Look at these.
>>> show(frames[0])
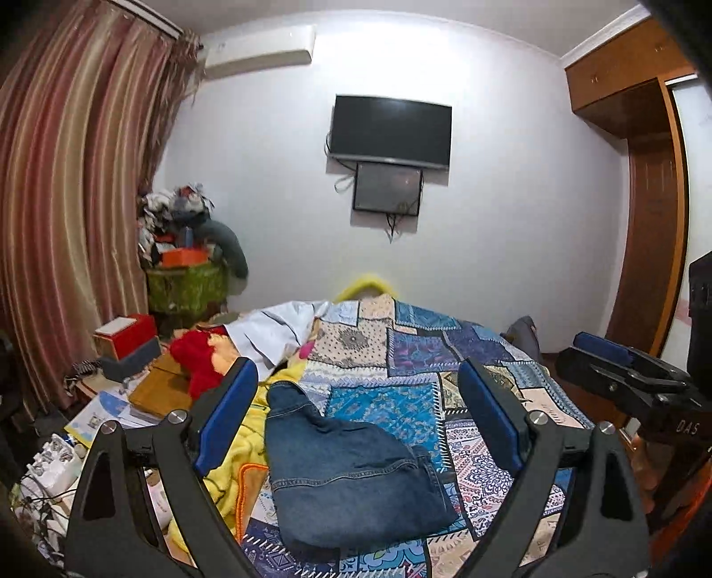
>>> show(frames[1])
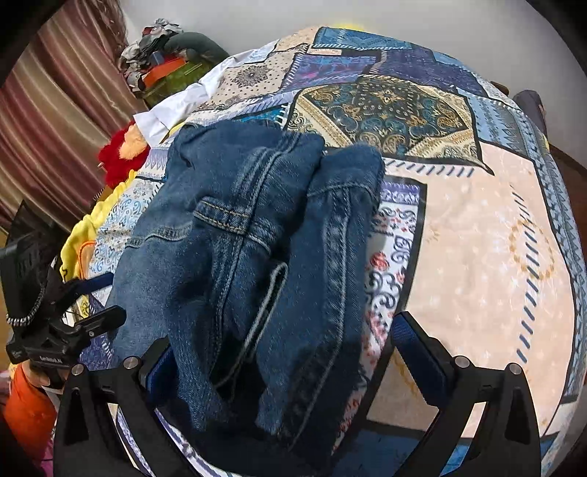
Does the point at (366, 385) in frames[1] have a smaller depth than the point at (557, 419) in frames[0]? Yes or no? yes
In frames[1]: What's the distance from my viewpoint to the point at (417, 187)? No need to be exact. 0.18 m
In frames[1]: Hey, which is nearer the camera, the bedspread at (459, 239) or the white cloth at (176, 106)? the bedspread
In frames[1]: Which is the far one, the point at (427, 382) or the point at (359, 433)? the point at (359, 433)
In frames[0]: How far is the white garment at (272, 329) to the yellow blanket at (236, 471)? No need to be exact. 0.55 m
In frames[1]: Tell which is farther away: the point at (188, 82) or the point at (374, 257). the point at (188, 82)
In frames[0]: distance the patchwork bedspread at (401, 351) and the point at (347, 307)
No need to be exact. 0.29 m
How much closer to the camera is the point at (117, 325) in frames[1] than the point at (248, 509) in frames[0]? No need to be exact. 0.15 m
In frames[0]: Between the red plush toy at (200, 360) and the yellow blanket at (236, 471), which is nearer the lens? the yellow blanket
